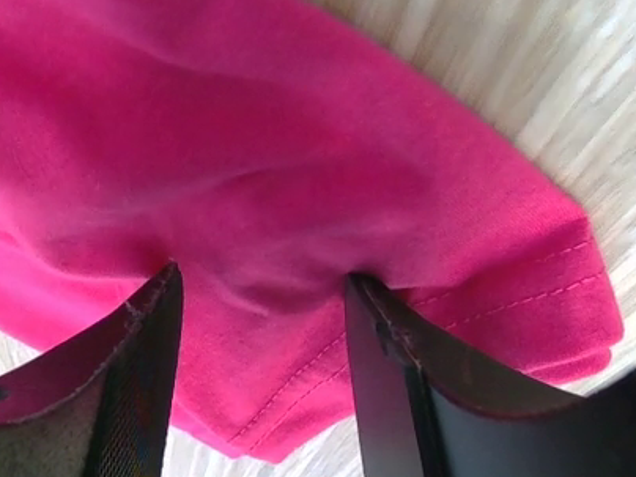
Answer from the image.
1. How far back from the lens is pixel (x=306, y=323)? Tell me briefly.
Along the camera's viewing axis, pixel (x=306, y=323) is 16.0 cm out.
2. closer one? pixel (x=323, y=364) / pixel (x=452, y=252)
Use a full sentence.
Of pixel (x=323, y=364) and pixel (x=452, y=252), the shallower in depth is pixel (x=452, y=252).
3. For this image, determine the depth of pixel (x=586, y=312). Use a full sentence.
Relative to the camera, pixel (x=586, y=312) sits at a depth of 12.8 cm.
4. Give the 3D distance separating pixel (x=158, y=425) and pixel (x=586, y=312). Tell me briefly.
The distance separating pixel (x=158, y=425) and pixel (x=586, y=312) is roughly 8.7 cm.
5. What's the depth to pixel (x=77, y=103)? Tell me briefly.
The z-distance from the camera to pixel (x=77, y=103) is 12.0 cm.
6. What's the distance from my viewpoint to pixel (x=554, y=285)? Tell me briefly.
The camera depth at pixel (x=554, y=285) is 12.8 cm.
7. Based on this photo, what's the distance between pixel (x=323, y=364) and pixel (x=452, y=252)? Use a full sentence.
In the real scene, pixel (x=323, y=364) and pixel (x=452, y=252) are separated by 6.3 cm, point to point.
8. Give me the depth of pixel (x=158, y=425). Tell me briefly.
Pixel (x=158, y=425) sits 11.2 cm from the camera.
